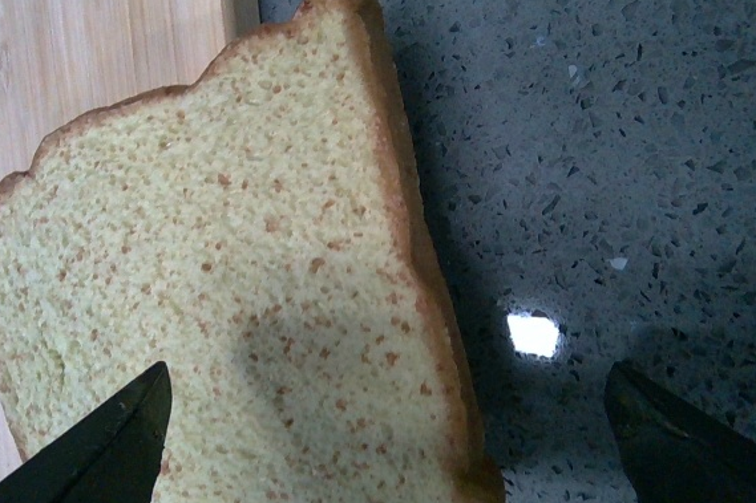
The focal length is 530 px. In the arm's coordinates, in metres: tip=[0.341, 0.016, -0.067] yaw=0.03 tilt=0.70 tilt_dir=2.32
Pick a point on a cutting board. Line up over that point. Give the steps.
Cutting board: at (36, 29)
Where the gripper would land: (375, 376)
Error right in the image: about -0.122 m
Error up in the image: about 0.092 m
Image right, in the arm's axes = (cos(yaw), sin(yaw)) = (cos(0.03), sin(0.03)) = (1.000, 0.030)
Image up, in the arm's axes = (-sin(yaw), cos(yaw)) = (-0.030, 1.000)
Move = error right * image right + error up * image up = -0.122 * (1.000, 0.030) + 0.092 * (-0.030, 1.000) = (-0.125, 0.088) m
New position = tip + move = (0.341, 0.016) + (-0.125, 0.088) = (0.216, 0.104) m
Length of the move = sqrt((-0.125)^2 + 0.088^2) = 0.153 m
Lined up before the move (within 0.02 m)? 0.153 >= 0.02, so no
